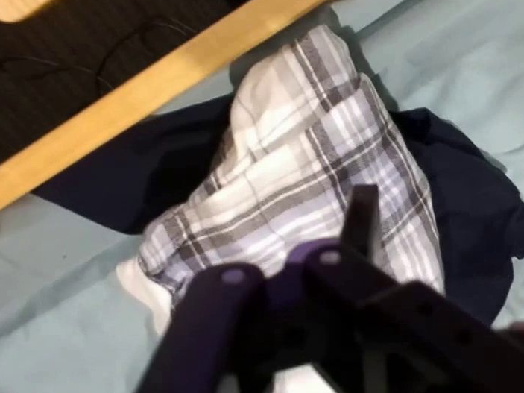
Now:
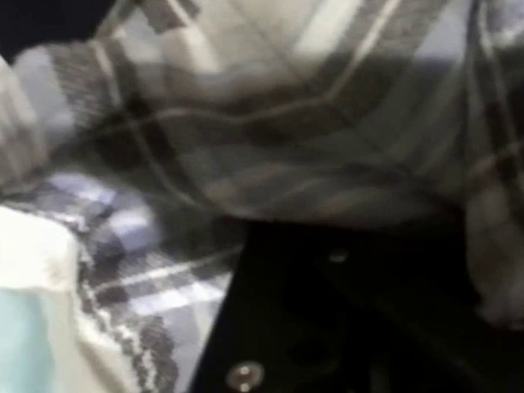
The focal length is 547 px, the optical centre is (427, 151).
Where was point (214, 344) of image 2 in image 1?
on the gripper
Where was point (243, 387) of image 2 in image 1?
on the gripper
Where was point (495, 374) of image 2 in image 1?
on the gripper
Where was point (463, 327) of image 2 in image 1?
on the gripper
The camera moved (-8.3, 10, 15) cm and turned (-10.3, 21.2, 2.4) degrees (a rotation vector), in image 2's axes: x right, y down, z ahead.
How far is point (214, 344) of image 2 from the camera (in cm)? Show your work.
Match in image 1: it moves with the camera, so can't triangulate
Depth ≈ 8.9 cm
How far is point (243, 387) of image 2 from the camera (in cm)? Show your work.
Match in image 1: it moves with the camera, so can't triangulate
Depth ≈ 8.1 cm
